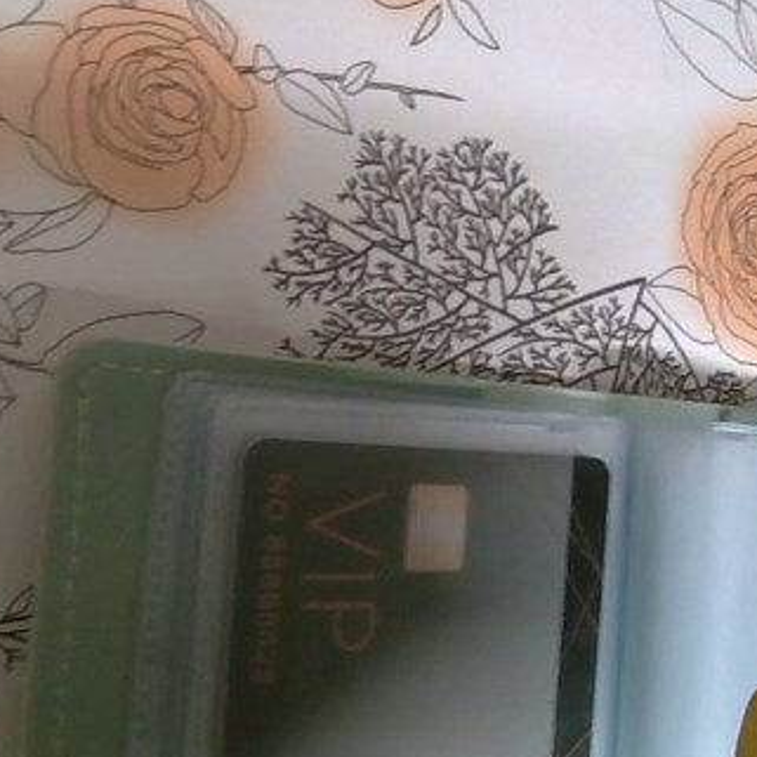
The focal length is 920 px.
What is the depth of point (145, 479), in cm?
11.3
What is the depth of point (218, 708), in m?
0.114
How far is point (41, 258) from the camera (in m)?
0.111
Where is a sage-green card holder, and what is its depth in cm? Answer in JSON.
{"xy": [402, 654], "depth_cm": 11.6}
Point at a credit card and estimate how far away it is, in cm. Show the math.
Pixel: (409, 715)
Edge pixels: (227, 697), (589, 723)
Span in pixels = √((589 - 227)² + (723 - 697)²) = 363 px
True span ≈ 4.9 cm
Depth = focal length × true span / span in pixels = 920 × 4.9 / 363 = 12.4 cm
